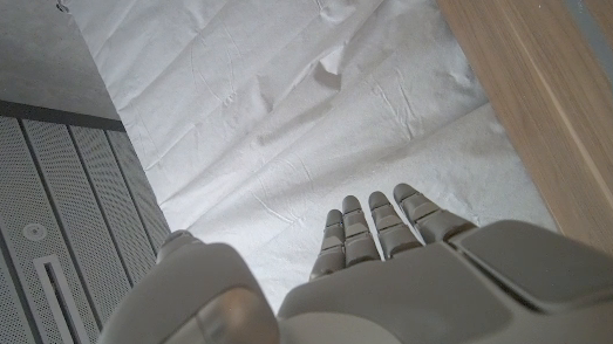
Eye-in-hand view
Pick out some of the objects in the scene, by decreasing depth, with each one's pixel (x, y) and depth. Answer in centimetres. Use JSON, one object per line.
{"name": "gray perforated metal panel", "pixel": [152, 219], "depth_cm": 161.3}
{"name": "gray perforated metal panel", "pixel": [134, 246], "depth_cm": 143.4}
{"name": "gray perforated metal panel", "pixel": [99, 262], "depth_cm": 124.7}

